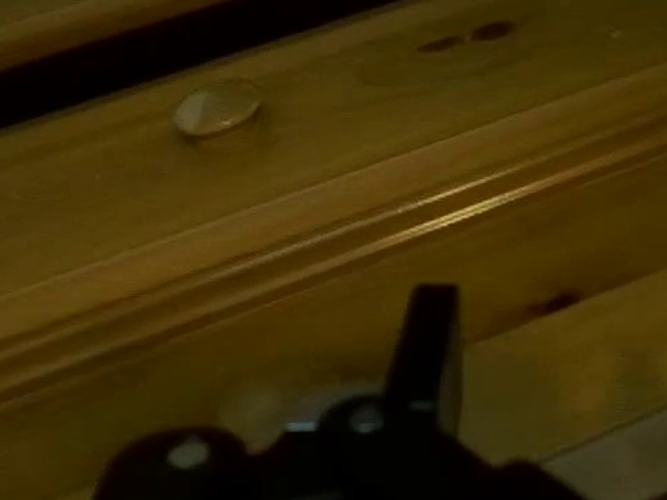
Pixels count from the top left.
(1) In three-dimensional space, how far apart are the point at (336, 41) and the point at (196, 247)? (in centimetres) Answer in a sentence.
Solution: The direct distance between the point at (336, 41) and the point at (196, 247) works out to 17.7 centimetres.
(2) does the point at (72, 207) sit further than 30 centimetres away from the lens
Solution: Yes
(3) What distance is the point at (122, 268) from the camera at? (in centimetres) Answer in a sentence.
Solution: Seen from the camera, the point at (122, 268) lies at a depth of 45.9 centimetres.
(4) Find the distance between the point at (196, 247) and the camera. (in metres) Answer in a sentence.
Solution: From the lens, the point at (196, 247) is about 0.454 metres away.
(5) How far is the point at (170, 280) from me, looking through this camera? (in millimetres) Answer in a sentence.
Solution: The z-distance from the camera to the point at (170, 280) is 444 millimetres.
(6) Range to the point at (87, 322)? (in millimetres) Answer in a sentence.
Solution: From where the picture was taken, the point at (87, 322) is about 434 millimetres away.
